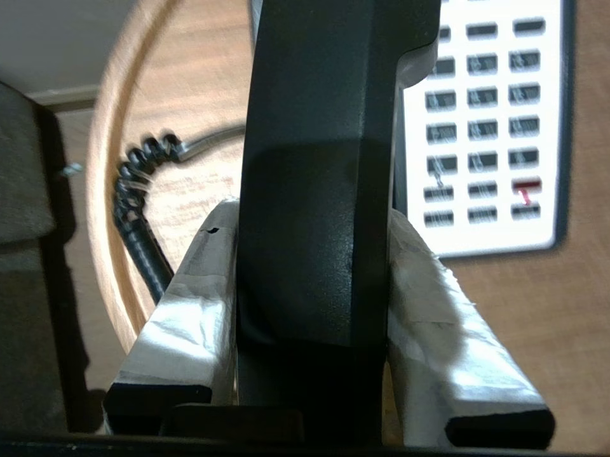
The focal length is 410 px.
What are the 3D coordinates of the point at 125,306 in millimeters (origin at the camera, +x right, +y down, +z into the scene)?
(-104, 45, 224)

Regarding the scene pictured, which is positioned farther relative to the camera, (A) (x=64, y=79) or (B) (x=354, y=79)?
(A) (x=64, y=79)

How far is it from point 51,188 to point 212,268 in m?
0.820

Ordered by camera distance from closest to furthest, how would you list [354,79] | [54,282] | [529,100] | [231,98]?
[354,79], [529,100], [231,98], [54,282]

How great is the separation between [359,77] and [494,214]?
14.5cm

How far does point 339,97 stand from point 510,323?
21.0 centimetres

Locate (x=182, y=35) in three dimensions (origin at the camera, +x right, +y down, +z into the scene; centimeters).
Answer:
(-7.2, -11.2, 23.0)

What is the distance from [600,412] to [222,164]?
271mm

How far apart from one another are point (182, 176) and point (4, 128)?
1.707ft

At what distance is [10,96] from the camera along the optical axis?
59.7 centimetres

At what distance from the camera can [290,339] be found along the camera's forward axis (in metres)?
0.099

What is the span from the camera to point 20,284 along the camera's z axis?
1.964ft

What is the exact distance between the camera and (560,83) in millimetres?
206

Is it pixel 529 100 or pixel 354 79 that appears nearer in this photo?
pixel 354 79

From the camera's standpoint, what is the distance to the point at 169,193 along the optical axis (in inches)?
9.06

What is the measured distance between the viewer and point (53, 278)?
771mm

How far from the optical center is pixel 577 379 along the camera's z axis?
0.258 metres

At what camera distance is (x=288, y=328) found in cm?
9.9

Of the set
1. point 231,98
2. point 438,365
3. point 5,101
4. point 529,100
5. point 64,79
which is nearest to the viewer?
point 438,365

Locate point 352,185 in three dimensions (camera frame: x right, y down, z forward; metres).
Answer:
(0.011, -0.010, 0.097)

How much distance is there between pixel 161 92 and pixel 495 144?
0.181m

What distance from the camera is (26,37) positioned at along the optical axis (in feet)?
1.683
